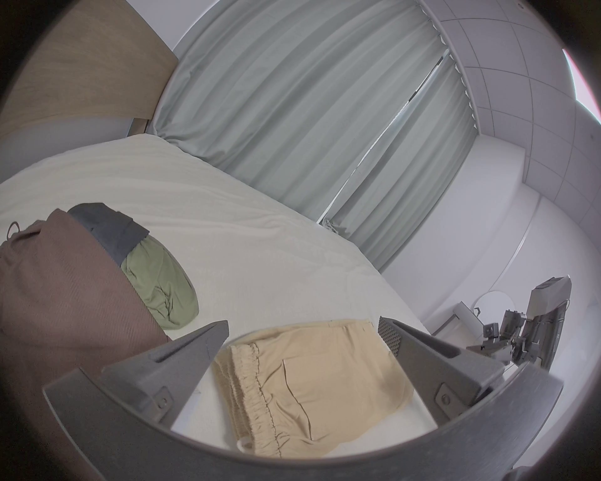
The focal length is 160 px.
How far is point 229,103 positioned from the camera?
0.725 meters

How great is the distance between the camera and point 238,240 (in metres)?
0.437

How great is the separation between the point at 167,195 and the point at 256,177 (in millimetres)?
759

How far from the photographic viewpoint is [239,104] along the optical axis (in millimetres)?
747

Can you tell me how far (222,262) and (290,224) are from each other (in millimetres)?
568

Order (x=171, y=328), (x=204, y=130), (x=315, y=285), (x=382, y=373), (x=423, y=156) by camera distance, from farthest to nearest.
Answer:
(x=423, y=156) > (x=204, y=130) > (x=315, y=285) > (x=382, y=373) > (x=171, y=328)

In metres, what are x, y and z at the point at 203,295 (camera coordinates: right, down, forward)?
(-0.163, 0.092, 0.241)

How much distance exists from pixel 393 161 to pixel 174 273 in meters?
1.624

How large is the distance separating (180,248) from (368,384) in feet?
1.587

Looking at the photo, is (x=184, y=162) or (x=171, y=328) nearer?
(x=171, y=328)

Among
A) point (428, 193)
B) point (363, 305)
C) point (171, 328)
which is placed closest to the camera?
point (171, 328)

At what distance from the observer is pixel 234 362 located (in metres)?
0.144

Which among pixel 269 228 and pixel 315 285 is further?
pixel 269 228

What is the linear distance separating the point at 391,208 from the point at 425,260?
920 millimetres

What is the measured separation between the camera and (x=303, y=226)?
39.58 inches

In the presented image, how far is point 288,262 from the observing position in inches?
20.33

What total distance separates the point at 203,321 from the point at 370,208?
5.174ft

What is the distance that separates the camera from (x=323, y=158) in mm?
1105

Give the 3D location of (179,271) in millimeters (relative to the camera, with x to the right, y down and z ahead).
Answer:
(-187, 47, 214)

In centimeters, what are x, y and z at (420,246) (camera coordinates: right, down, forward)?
(157.2, 7.8, 183.2)

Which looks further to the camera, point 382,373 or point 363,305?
point 363,305

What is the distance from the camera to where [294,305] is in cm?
36.2

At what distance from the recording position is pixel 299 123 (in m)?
0.917
